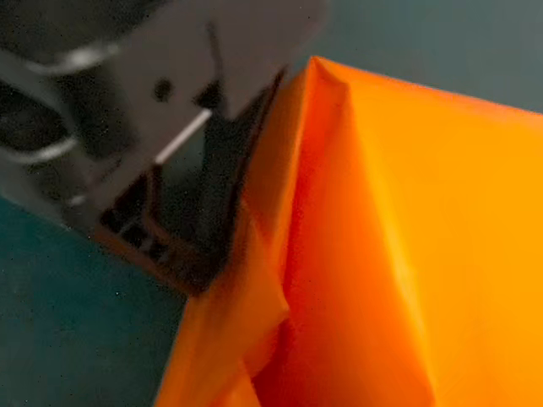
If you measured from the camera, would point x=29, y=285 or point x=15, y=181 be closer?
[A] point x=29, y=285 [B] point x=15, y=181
B
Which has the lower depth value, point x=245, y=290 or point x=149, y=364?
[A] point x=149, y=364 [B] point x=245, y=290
B
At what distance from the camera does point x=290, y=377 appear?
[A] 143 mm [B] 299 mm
A
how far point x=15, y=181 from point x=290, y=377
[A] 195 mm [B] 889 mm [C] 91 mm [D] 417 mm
C
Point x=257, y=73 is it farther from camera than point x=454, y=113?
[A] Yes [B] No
B
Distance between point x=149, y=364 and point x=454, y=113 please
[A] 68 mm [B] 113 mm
B
